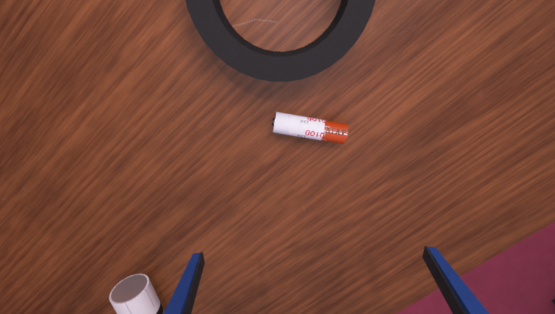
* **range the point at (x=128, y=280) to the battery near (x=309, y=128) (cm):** 21.0
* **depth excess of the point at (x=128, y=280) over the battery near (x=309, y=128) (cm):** 6.8
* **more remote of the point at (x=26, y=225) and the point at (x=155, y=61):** point at (x=26, y=225)
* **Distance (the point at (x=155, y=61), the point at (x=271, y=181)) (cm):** 11.8
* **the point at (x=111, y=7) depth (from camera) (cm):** 20.4
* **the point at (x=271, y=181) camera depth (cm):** 25.4
